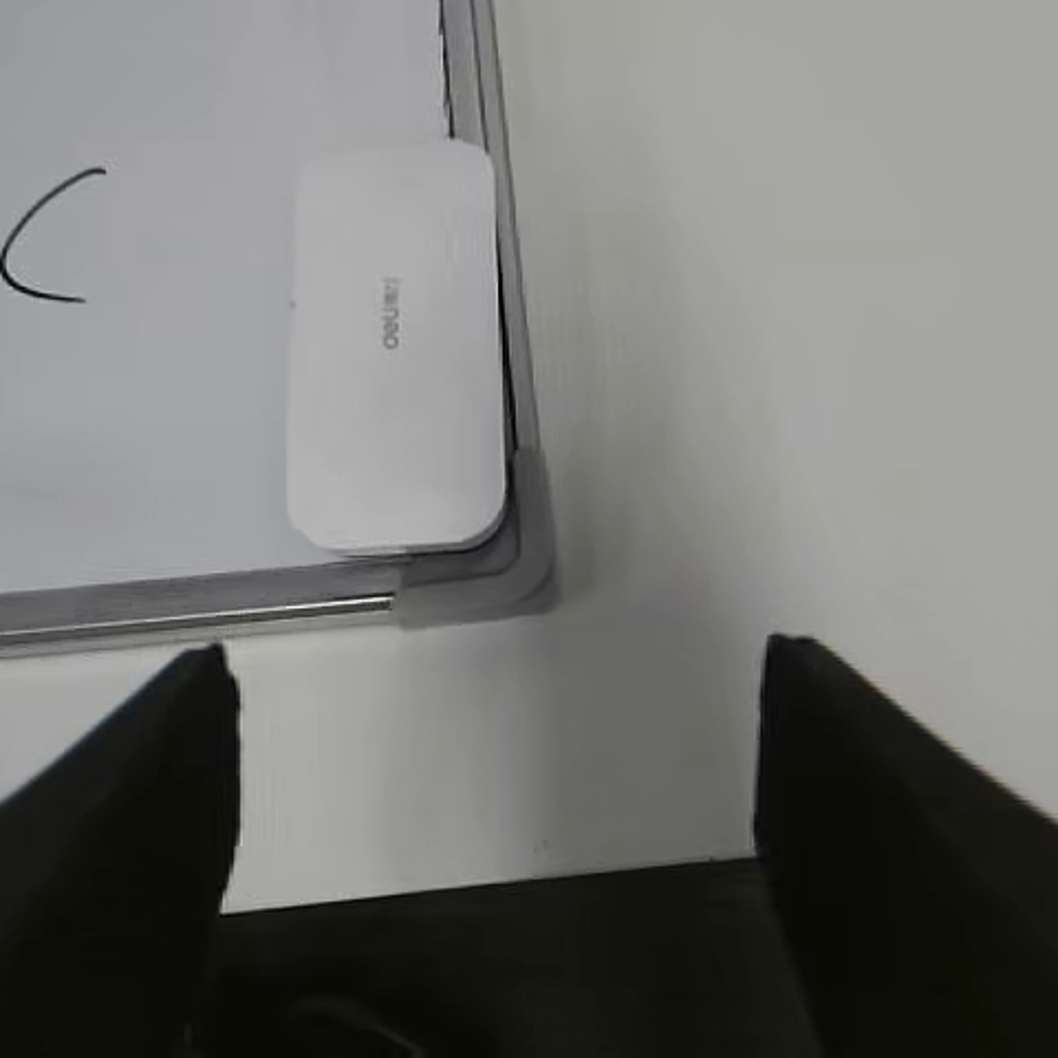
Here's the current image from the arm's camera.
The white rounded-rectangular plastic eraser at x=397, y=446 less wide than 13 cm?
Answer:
yes
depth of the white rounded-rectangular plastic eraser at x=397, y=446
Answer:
0.304 m or so.
